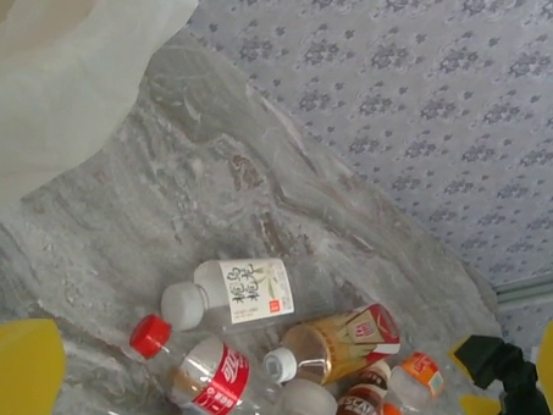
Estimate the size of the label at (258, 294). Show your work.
Real size ≈ 5.5 cm
Edge pixels: (251, 260), (263, 317)
Size in the image = √((263 - 251)² + (317 - 260)²) = 58 px
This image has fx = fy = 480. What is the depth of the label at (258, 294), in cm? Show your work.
Distance from the camera = focal length · real size / size in the image = 480 · 5.5 / 58 = 45.5 cm
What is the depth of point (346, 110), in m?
0.696
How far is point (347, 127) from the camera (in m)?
0.722
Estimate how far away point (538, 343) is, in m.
0.949
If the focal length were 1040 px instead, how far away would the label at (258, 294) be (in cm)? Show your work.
Distance from the camera = focal length · real size / size in the image = 1040 · 5.5 / 58 = 98.6 cm
